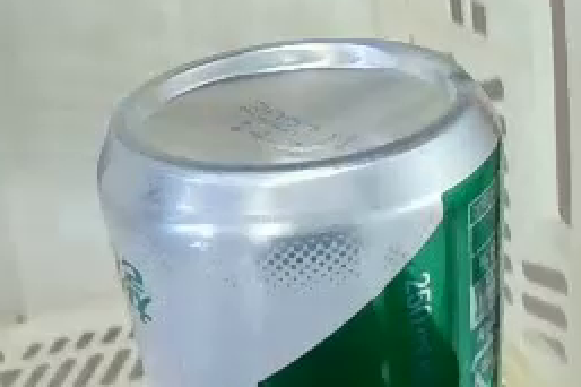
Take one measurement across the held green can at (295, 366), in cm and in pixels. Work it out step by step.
True span ≈ 4.3 cm
Edge pixels: (150, 381), (499, 347)
Apparent span = √((499 − 150)² + (381 − 347)²) = 351 px
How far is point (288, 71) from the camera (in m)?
0.108
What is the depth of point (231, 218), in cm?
8.2
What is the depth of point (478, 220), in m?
0.090
